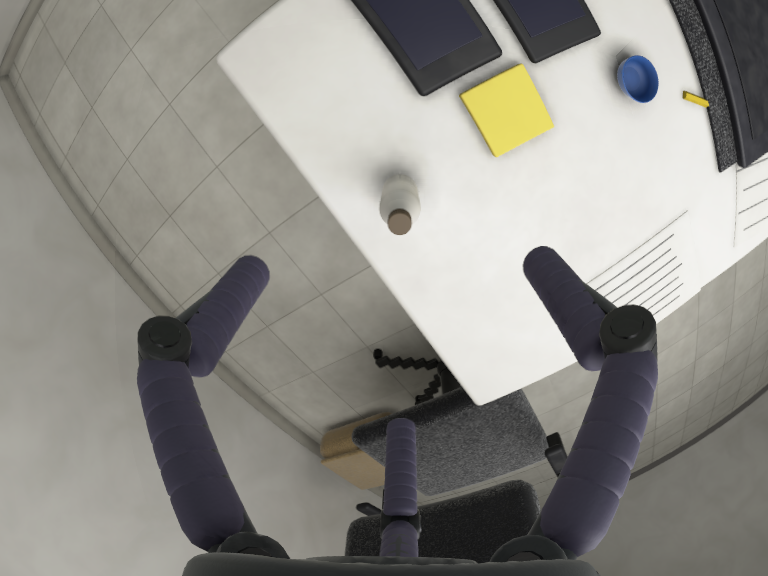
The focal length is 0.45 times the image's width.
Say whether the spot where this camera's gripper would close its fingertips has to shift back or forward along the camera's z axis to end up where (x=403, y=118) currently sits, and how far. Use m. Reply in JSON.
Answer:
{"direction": "forward", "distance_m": 0.294}

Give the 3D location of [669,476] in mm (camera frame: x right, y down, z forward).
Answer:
(2913, 1923, 2254)

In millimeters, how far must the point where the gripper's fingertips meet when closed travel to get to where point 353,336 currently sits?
1484

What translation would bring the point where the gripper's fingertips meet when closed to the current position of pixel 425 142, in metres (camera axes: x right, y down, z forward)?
(0.052, -0.216, 0.310)

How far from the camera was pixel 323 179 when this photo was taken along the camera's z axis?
0.47 m

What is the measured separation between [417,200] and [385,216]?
4.3 cm

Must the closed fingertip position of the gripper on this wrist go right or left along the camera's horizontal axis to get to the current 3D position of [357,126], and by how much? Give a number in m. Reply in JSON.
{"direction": "left", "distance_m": 0.041}

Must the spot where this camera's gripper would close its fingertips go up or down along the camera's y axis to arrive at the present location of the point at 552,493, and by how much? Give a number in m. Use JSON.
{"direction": "down", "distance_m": 0.021}

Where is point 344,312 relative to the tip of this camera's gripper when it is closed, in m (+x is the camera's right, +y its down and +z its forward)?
(-0.181, 0.092, 1.391)

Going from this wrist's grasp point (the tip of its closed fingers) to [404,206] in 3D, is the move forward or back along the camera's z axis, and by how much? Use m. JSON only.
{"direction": "forward", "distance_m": 0.246}

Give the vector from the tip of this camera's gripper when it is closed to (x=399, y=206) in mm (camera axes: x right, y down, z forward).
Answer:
(12, -107, 244)

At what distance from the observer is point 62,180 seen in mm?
1157

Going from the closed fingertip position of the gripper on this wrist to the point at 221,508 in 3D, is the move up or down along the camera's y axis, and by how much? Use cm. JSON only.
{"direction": "down", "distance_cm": 2.3}

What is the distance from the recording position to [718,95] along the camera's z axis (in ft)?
1.04

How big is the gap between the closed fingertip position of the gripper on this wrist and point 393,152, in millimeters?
379

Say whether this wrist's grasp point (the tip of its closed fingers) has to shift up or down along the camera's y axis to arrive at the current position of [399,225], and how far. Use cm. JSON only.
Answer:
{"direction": "up", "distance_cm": 8.3}

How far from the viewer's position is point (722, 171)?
0.39 metres

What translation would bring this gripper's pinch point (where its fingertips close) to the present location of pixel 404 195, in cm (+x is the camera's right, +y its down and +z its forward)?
(1.8, -12.3, 25.5)

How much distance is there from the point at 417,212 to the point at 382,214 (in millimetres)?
41

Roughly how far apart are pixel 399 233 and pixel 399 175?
132 millimetres
